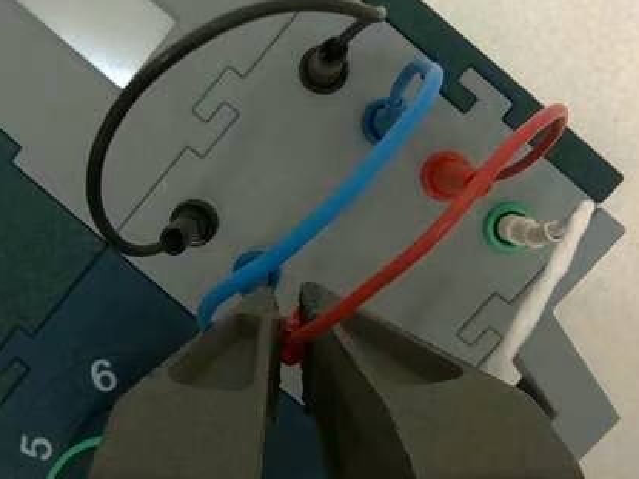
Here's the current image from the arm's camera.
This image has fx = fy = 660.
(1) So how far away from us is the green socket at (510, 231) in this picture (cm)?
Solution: Roughly 18.1 centimeters from the viewpoint.
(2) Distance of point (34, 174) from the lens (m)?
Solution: Maybe 0.182 meters.
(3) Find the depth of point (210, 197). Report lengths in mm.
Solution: I'd say 185 millimeters.
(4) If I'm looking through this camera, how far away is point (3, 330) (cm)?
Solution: Point (3, 330) sits about 18.9 centimeters away.
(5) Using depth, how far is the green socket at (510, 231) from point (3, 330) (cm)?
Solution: The distance is about 14.8 centimeters.
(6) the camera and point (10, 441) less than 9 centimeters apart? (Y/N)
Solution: N
